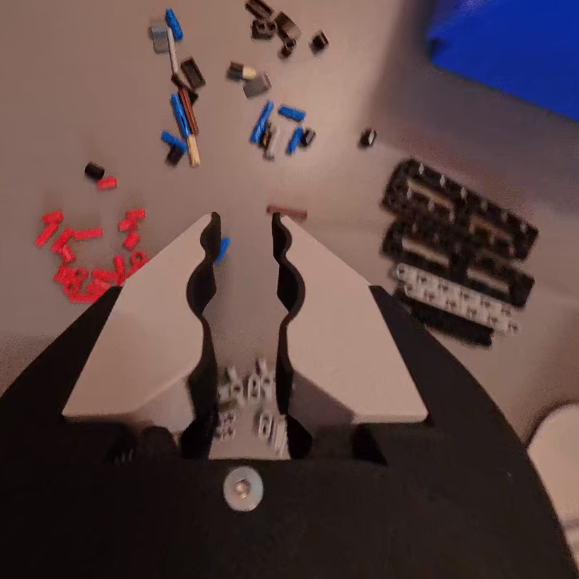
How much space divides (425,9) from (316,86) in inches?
3.34

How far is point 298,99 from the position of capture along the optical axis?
7.81 inches

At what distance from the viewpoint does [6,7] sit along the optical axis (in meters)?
0.151

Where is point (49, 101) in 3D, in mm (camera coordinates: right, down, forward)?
(-133, -104, 165)

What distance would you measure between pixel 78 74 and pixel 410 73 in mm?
198

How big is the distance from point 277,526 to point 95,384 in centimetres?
4.2

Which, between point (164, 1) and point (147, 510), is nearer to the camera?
point (147, 510)

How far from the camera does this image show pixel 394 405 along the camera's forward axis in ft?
0.232

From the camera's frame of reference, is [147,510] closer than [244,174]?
Yes

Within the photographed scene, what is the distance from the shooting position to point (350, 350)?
0.080 metres

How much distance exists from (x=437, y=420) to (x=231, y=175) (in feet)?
0.555

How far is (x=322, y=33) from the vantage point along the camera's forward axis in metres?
0.188

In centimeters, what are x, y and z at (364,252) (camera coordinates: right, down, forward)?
(4.6, -2.5, 22.6)

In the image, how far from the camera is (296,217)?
0.212 m

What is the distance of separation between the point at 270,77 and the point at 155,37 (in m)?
0.068

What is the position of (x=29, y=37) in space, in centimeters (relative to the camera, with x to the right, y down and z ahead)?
(-14.2, -13.7, 15.6)

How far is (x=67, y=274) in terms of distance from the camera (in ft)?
0.587

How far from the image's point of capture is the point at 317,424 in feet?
0.250

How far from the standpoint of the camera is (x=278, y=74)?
0.193m

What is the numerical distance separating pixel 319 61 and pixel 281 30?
29mm
